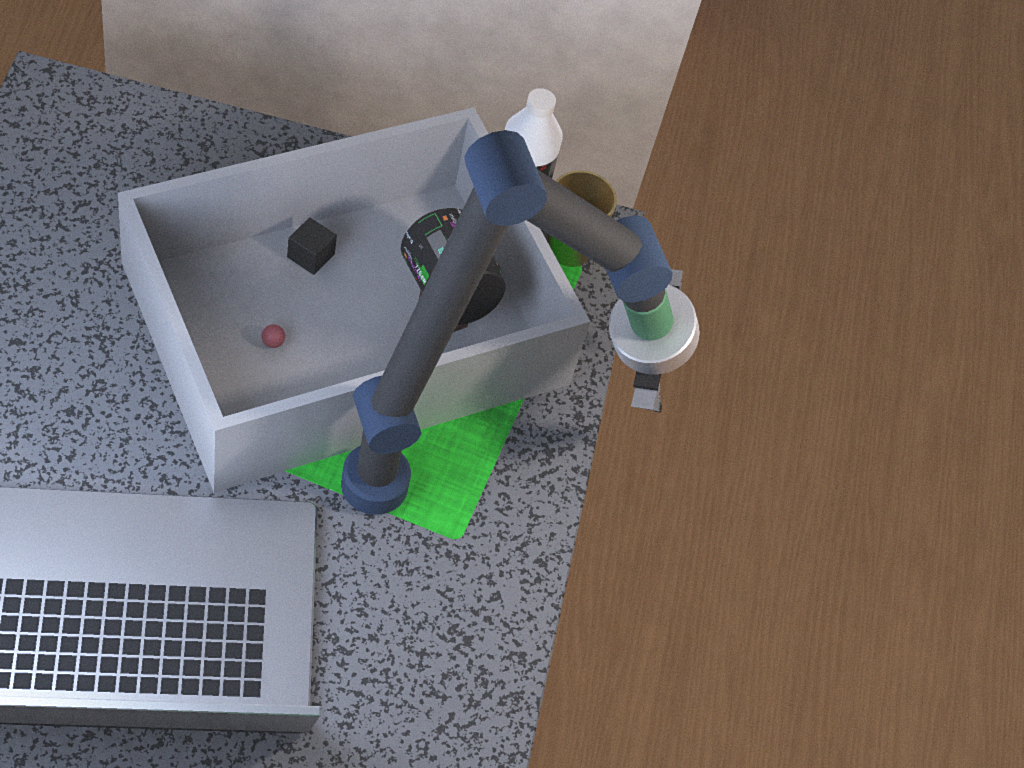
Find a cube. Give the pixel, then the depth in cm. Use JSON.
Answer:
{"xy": [311, 246], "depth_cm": 192.5}

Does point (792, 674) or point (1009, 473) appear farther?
point (1009, 473)

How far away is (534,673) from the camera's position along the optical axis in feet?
5.699

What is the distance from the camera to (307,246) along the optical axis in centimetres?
192.4

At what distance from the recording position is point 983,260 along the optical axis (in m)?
2.997

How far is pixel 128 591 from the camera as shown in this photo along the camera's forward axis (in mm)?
1706

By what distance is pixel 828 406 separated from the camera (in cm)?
278.7

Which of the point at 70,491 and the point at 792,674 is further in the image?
the point at 792,674

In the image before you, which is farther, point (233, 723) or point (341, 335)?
point (341, 335)

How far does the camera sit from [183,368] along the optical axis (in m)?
1.756

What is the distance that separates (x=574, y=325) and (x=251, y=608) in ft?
1.411

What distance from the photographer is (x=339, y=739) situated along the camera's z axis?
1671 millimetres

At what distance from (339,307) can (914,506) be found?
1144 millimetres

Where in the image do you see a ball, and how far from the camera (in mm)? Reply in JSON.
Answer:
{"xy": [273, 336], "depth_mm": 1872}

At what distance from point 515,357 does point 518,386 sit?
0.063m

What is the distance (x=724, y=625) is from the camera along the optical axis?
2552 millimetres

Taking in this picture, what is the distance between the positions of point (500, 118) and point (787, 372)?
67.9 cm

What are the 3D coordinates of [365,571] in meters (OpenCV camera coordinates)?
(-0.145, 0.185, 1.770)

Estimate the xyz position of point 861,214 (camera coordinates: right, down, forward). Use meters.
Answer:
(0.588, -0.285, 3.012)
